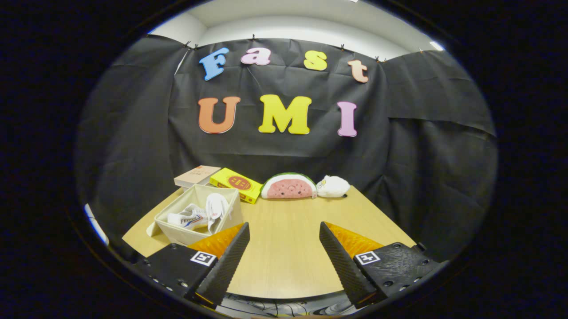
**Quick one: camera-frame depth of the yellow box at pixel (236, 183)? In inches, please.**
27.7 inches

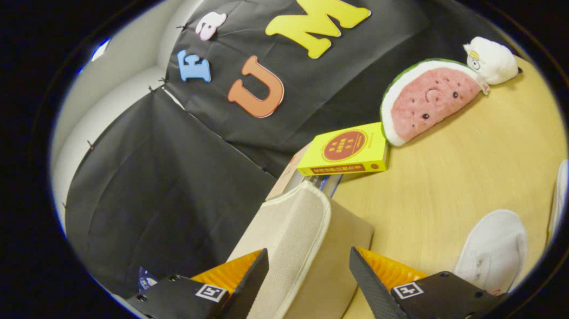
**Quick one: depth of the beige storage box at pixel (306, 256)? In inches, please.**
6.3 inches

